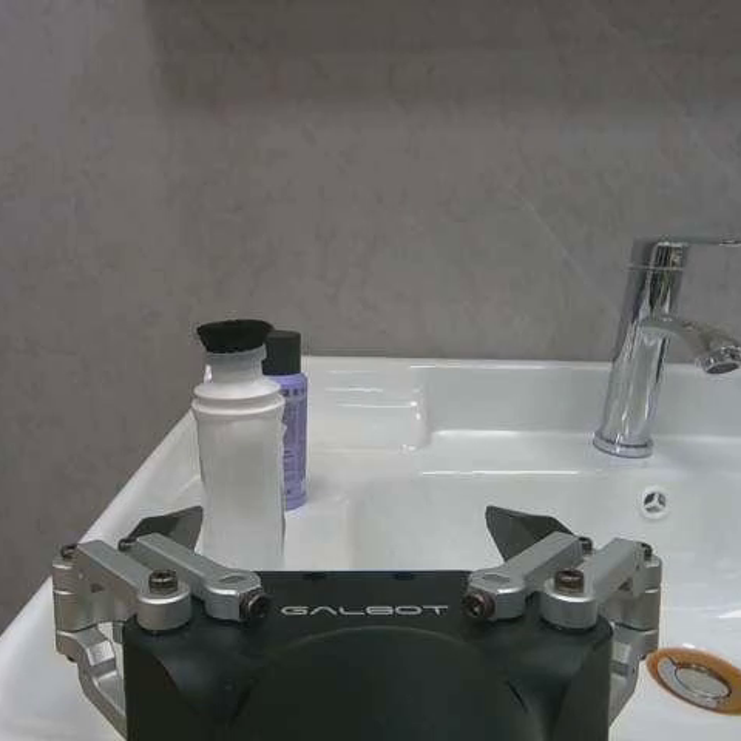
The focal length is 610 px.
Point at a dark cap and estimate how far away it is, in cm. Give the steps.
Location: (283, 362)
Edge pixels: (281, 331), (281, 374)
Span in pixels = 374 - 331 = 43 px
Actual span ~ 2.9 cm
Distance from the camera = focal length * actual span / span in pixels = 610 * 2.9 / 43 = 41.1 cm
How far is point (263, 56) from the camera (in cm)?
56.8
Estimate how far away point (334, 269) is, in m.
0.609
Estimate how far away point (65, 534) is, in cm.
69.3
